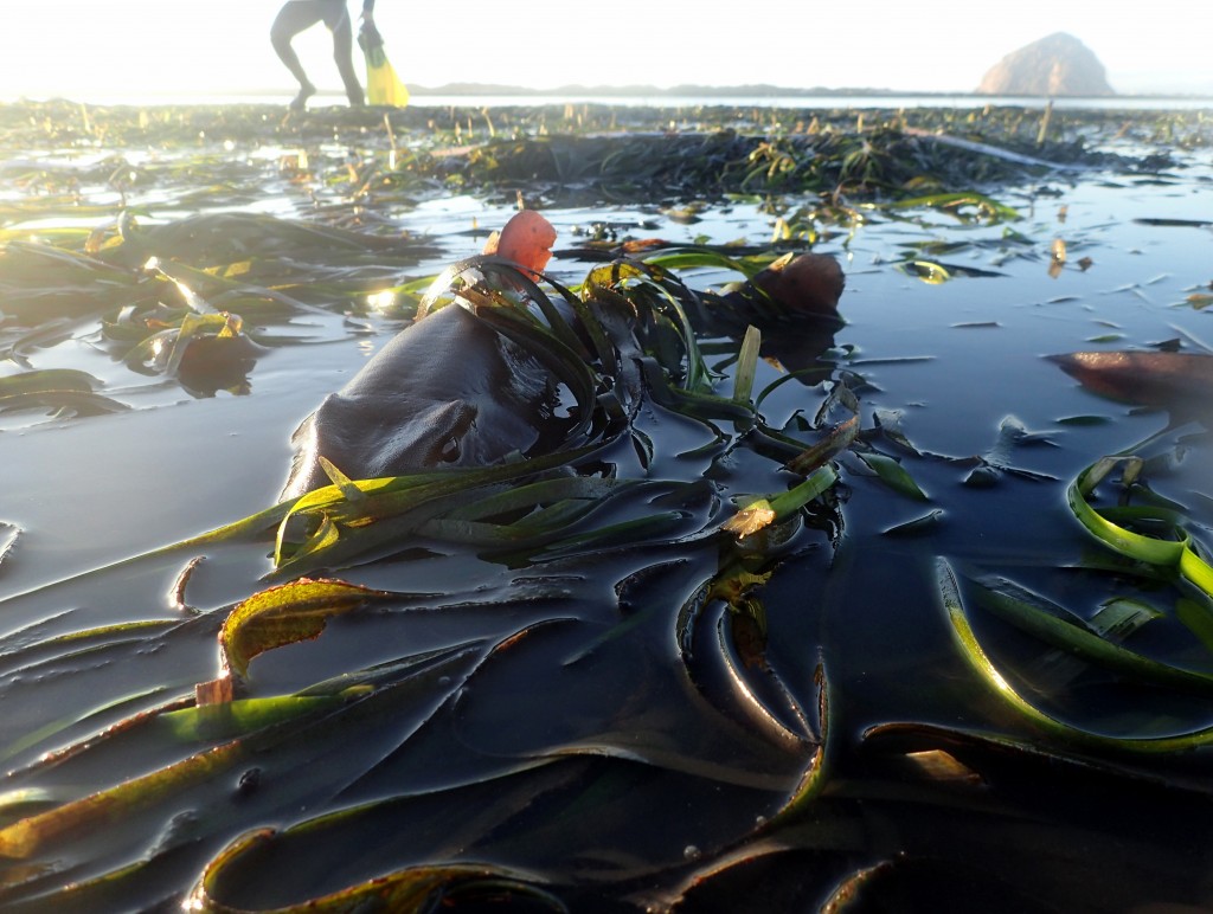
distance from camera to the yellow swim fin at [380, 71], in cm?
Around 467 centimetres.
Depth of the surface at [661, 773] from the viewer, in cm?
Around 37 centimetres.
Is the surface at [492, 687] less than 99 centimetres away from where the picture was taken? Answer yes or no.
Yes.
Measure how far the surface at [661, 773] and the yellow swim fin at [380, 71] are from each other. [cm]
Around 504 centimetres.
Say whether the surface at [83, 278] is located less than 50 centimetres from the camera that shot this. Answer yes or no.
No.
Looking at this photo, what's the depth of the surface at [158, 660], in cm?
Around 41 centimetres.
